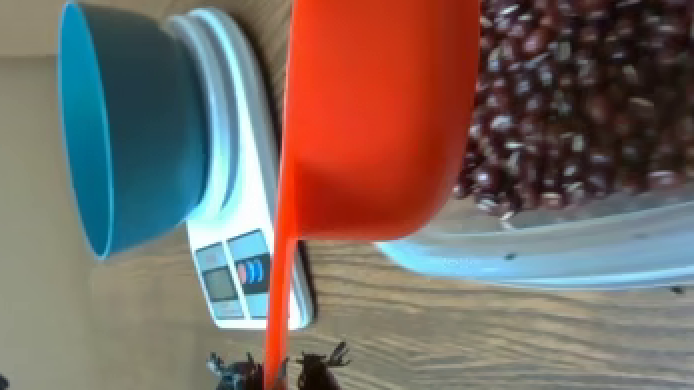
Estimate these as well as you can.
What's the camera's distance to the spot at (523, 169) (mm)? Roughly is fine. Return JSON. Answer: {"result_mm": 178}
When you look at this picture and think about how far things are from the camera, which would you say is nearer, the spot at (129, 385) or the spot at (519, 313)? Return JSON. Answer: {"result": "spot at (519, 313)"}
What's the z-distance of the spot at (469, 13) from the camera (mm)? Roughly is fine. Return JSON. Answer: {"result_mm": 98}
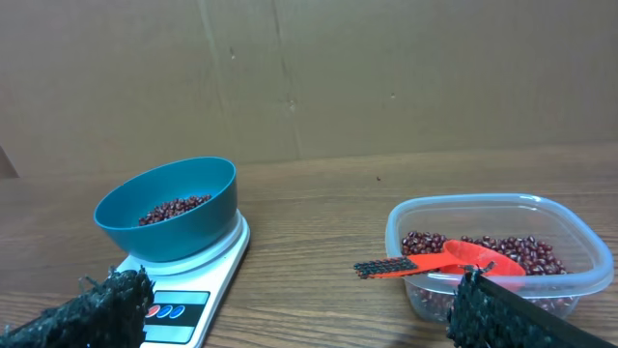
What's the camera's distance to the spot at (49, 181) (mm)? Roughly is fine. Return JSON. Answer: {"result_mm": 792}
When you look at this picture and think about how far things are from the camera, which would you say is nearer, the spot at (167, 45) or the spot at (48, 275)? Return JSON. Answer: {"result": "spot at (48, 275)"}
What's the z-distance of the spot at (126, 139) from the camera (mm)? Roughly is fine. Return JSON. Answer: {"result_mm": 724}
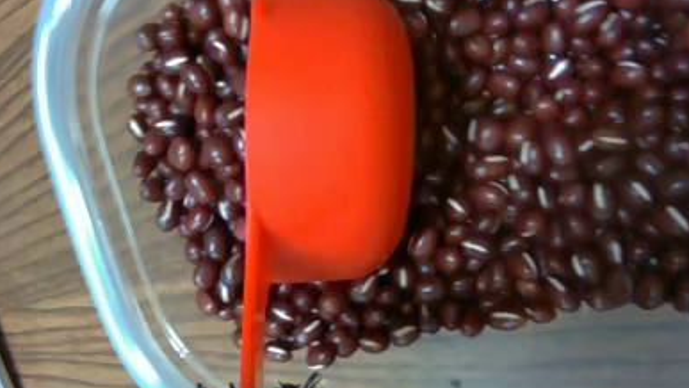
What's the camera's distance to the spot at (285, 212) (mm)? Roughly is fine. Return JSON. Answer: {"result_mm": 97}
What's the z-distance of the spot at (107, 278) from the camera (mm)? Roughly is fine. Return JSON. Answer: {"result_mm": 123}
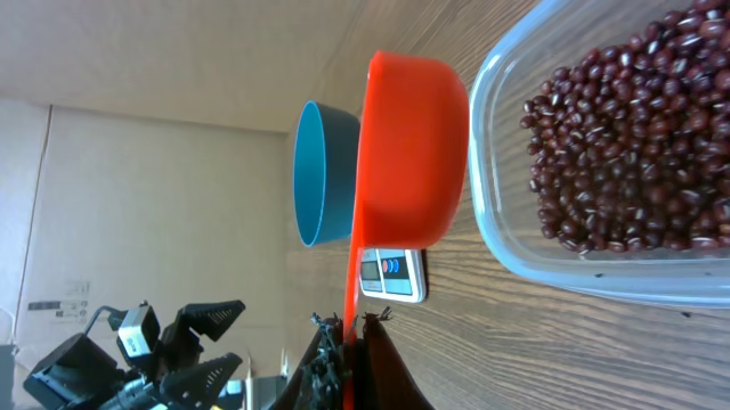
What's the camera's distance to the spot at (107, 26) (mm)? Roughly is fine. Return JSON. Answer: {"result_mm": 634}
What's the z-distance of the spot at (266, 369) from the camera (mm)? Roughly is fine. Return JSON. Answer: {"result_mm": 1142}
